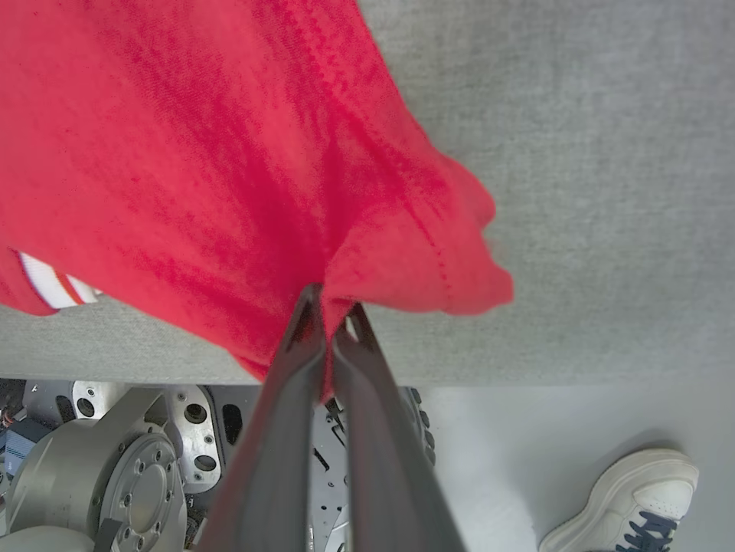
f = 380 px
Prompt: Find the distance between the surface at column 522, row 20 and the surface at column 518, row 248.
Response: My estimate is 0.063 m.

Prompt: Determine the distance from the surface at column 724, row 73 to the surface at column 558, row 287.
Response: They're about 0.072 m apart.

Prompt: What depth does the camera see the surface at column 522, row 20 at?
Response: Close to 0.099 m.

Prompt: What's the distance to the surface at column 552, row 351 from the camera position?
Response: The surface at column 552, row 351 sits about 0.141 m away.

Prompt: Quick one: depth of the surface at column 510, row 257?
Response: I'd estimate 0.125 m.

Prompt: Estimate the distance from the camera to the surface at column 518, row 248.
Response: Approximately 0.124 m.

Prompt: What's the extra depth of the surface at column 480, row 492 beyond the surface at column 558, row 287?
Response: The surface at column 480, row 492 is 0.429 m farther back.

